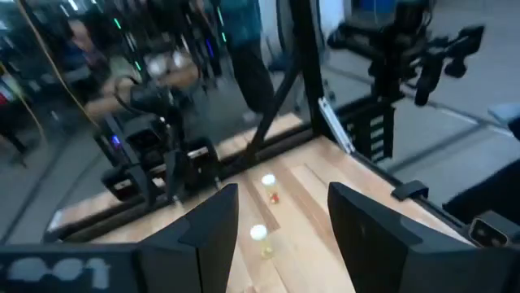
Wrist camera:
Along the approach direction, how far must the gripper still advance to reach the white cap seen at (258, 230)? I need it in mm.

~263 millimeters

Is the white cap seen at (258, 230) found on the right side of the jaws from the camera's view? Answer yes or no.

No

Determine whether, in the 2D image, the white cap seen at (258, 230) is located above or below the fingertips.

Below

